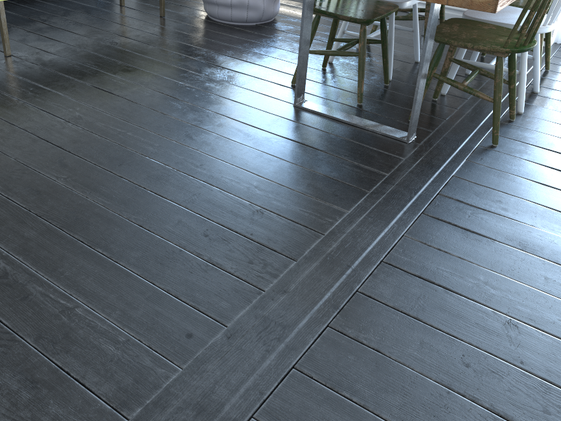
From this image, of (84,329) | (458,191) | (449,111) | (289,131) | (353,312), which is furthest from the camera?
(449,111)

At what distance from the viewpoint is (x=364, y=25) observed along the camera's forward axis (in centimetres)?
273

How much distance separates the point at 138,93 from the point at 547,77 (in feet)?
8.00

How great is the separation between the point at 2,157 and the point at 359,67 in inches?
66.5

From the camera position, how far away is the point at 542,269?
187 centimetres

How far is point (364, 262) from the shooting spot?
1829 mm

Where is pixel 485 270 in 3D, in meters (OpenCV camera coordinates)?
(0.64, 0.18, 1.84)

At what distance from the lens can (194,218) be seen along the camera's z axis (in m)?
1.96

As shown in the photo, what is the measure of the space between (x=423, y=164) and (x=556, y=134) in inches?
32.7

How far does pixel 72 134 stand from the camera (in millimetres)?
2401

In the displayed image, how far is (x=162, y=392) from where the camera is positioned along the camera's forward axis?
1380 mm

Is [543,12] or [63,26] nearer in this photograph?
[543,12]

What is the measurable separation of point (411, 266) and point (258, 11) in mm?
2672

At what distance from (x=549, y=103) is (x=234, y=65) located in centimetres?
176

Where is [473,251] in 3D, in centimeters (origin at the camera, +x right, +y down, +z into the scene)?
(63, 13, 192)

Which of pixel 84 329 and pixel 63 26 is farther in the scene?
pixel 63 26

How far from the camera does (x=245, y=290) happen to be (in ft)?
5.53

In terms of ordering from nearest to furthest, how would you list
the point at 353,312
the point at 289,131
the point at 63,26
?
the point at 353,312 → the point at 289,131 → the point at 63,26

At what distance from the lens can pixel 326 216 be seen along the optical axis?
2025 millimetres

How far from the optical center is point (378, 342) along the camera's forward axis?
5.12 ft

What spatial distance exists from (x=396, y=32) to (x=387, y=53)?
3.79ft

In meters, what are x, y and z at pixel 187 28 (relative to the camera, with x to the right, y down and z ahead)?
(-0.65, -1.26, 3.82)

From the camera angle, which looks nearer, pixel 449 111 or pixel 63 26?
pixel 449 111
